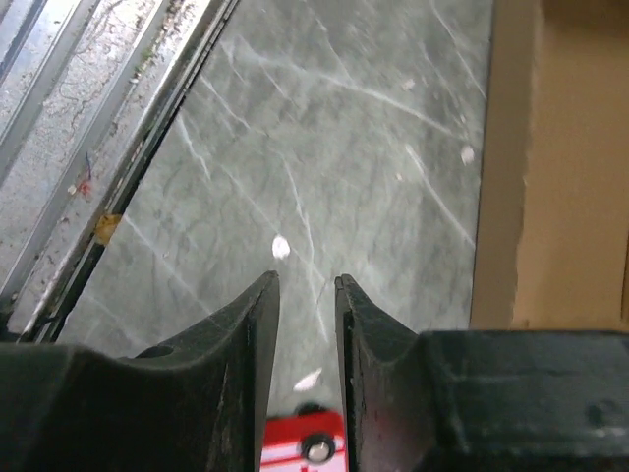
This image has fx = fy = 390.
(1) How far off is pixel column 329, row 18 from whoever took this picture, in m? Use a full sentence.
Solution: The distance from the camera to pixel column 329, row 18 is 0.185 m.
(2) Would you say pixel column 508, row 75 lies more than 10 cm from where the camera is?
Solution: yes
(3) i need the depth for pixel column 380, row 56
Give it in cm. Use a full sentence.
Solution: Relative to the camera, pixel column 380, row 56 sits at a depth of 18.9 cm.
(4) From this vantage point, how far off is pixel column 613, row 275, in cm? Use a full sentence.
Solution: Looking through the camera, pixel column 613, row 275 is about 21.2 cm away.
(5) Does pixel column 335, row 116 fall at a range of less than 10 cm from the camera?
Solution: no
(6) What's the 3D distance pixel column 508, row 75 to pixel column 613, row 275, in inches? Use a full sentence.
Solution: The segment joining pixel column 508, row 75 and pixel column 613, row 275 has a length of 5.0 in.
